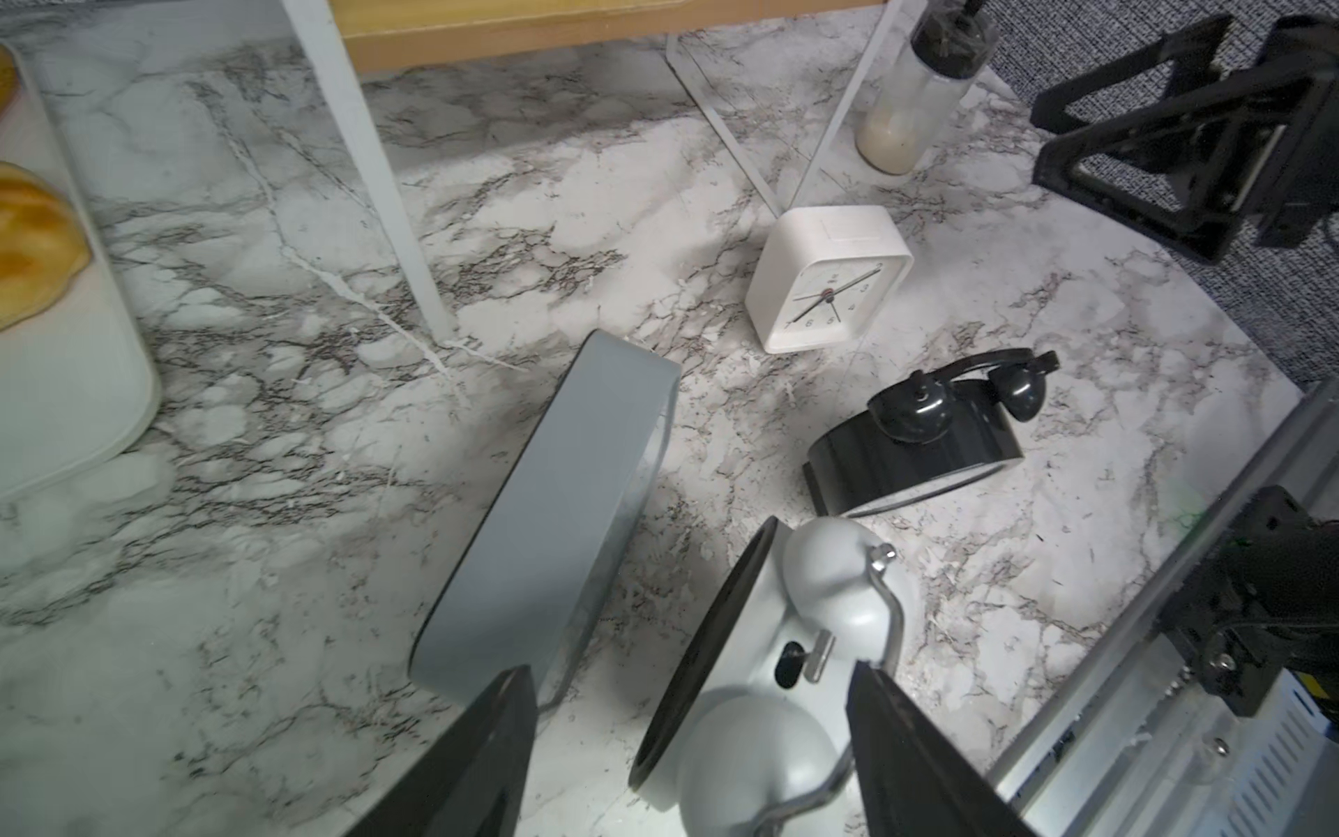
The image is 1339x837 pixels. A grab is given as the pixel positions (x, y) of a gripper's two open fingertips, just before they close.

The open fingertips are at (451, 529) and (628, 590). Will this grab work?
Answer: Yes

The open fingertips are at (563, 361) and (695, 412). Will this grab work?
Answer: No

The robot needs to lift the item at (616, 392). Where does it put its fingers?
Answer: [[493, 478], [638, 550]]

